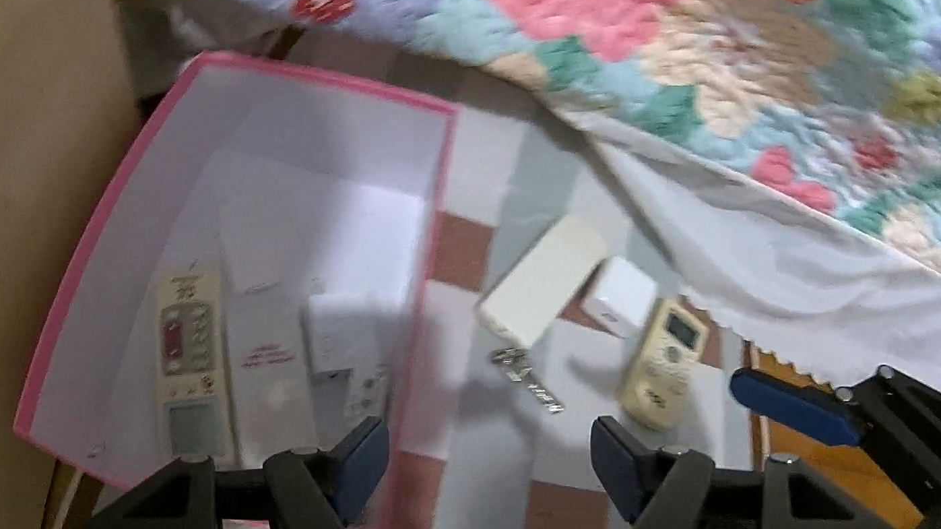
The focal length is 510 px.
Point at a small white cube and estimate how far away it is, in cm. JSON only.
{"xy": [620, 294], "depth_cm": 41.0}
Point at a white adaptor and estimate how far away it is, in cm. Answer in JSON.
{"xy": [337, 331], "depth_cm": 32.5}
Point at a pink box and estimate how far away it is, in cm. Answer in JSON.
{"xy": [405, 324], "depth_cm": 36.4}
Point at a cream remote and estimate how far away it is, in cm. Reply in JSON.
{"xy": [192, 358], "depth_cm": 29.5}
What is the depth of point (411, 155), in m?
0.372
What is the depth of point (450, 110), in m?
0.329
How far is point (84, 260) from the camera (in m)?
0.215
